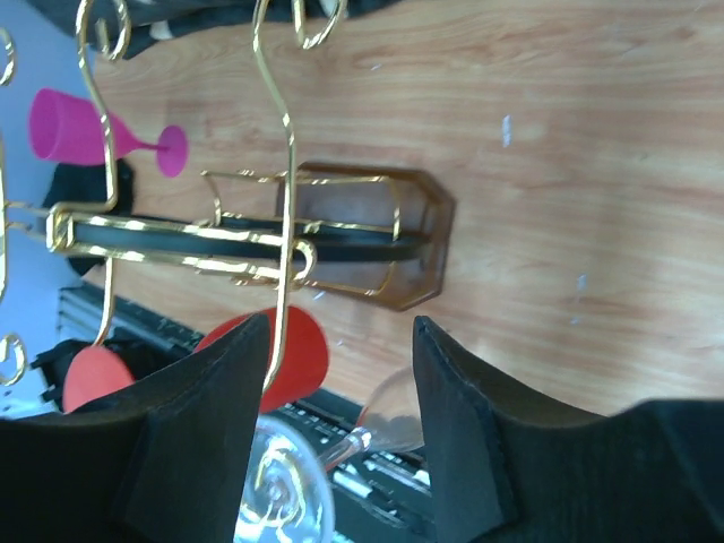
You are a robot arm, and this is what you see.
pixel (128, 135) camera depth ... 56.4 centimetres
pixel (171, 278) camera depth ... 65.3 centimetres
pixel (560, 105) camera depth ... 35.9 centimetres
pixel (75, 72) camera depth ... 77.2 centimetres
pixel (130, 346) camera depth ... 68.3 centimetres
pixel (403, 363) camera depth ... 44.7 centimetres
